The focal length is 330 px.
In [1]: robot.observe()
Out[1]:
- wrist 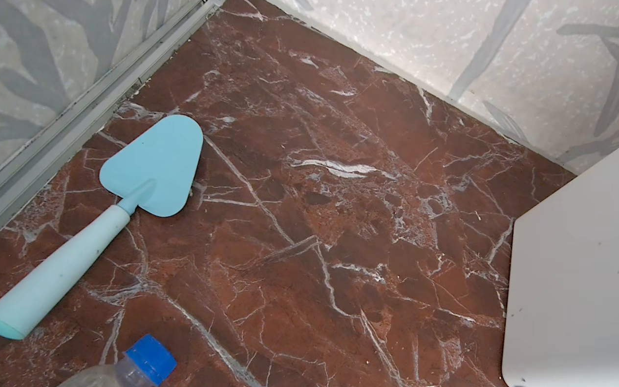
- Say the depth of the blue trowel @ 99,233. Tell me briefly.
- Around 267 mm.
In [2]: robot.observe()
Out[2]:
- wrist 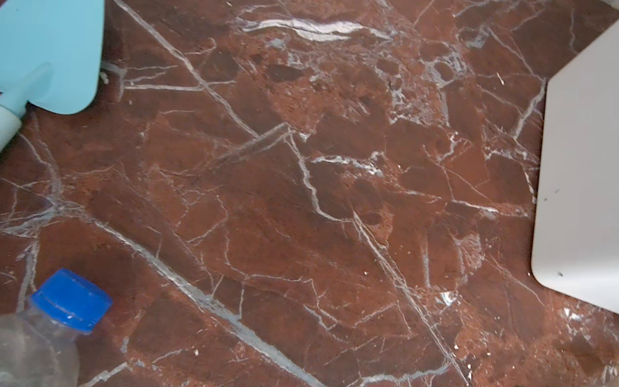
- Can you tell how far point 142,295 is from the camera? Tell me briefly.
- Its depth is about 205 mm.
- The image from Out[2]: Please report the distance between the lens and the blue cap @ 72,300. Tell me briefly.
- It's roughly 170 mm from the lens.
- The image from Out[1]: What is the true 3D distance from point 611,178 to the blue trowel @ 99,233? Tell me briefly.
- My estimate is 431 mm.
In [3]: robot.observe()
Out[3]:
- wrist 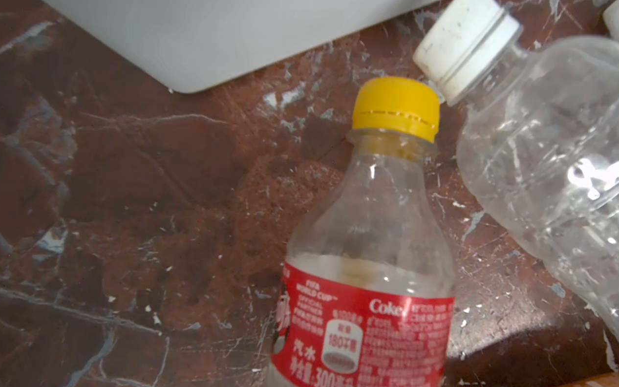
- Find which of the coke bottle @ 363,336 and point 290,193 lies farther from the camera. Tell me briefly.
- Point 290,193 is further away.
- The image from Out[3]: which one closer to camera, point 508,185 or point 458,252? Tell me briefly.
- I'd say point 508,185.
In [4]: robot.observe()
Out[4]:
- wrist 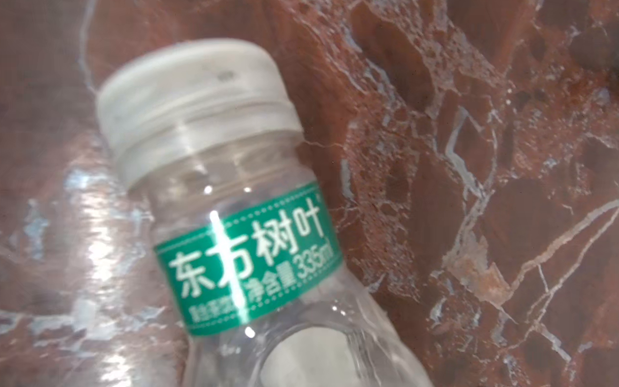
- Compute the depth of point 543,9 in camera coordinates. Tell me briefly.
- 126 mm.
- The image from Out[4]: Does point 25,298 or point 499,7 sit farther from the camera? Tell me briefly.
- Point 499,7 is farther.
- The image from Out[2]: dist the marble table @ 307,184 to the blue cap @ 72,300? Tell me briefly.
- My estimate is 146 mm.
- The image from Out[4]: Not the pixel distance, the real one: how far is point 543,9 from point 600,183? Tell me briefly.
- Roughly 73 mm.
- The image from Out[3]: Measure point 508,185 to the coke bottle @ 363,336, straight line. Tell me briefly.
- Around 69 mm, point to point.
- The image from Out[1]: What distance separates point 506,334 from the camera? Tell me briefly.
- It's roughly 308 mm from the lens.
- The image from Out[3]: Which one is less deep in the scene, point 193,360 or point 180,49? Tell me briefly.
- Point 180,49, by the look of it.
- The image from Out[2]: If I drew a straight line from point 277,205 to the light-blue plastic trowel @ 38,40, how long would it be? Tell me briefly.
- Just about 174 mm.
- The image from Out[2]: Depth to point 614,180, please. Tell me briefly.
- Looks like 196 mm.
